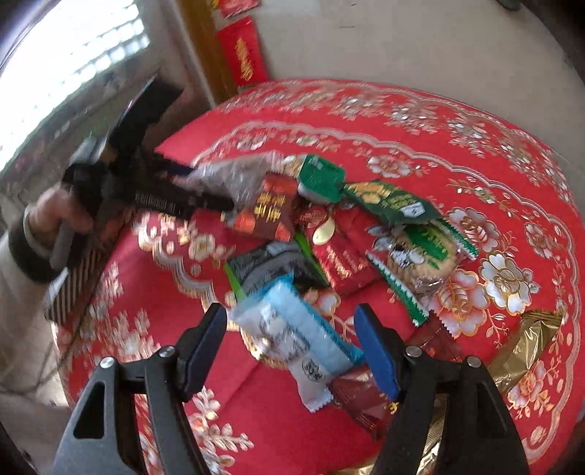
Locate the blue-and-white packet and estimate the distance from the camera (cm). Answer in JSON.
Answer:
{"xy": [296, 329], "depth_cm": 11.6}

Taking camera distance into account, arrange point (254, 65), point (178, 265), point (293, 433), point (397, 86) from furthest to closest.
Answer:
1. point (254, 65)
2. point (397, 86)
3. point (178, 265)
4. point (293, 433)

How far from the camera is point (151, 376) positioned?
5.6 centimetres

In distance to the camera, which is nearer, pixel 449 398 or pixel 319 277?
pixel 449 398

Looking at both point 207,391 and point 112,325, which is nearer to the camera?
point 207,391

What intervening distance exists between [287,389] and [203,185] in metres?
0.210

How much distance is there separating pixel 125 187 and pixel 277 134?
24.6 centimetres

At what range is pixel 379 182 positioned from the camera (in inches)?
7.47

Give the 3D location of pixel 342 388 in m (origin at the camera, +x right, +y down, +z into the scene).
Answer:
(0.029, 0.080, 0.107)

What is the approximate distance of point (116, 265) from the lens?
0.747 ft

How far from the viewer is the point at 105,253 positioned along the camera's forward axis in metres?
0.250

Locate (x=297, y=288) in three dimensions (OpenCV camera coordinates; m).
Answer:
(0.005, 0.029, 0.158)

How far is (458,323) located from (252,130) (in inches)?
15.10

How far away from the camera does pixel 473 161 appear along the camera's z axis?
0.204 metres

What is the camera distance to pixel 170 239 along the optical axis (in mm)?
227

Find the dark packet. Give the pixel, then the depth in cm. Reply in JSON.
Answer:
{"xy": [271, 263], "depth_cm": 15.7}

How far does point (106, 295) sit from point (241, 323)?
0.686 feet

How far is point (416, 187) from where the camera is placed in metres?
0.197

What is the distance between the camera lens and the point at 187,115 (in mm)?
639
